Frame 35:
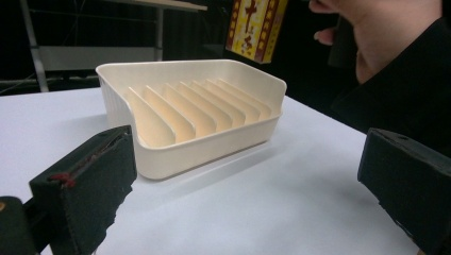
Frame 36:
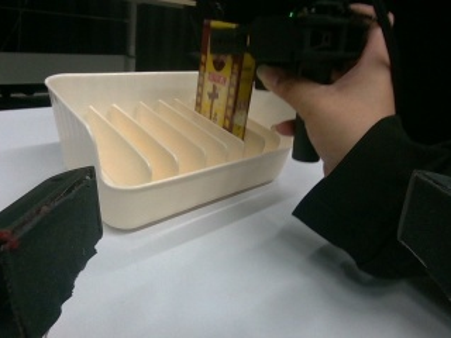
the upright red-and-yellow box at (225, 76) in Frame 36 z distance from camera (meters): 0.302
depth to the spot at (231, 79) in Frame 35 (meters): 0.420
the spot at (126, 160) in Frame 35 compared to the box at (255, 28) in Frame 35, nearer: spot at (126, 160) in Frame 35
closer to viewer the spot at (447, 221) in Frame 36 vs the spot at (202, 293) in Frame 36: spot at (447, 221) in Frame 36
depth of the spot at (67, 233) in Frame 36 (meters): 0.070
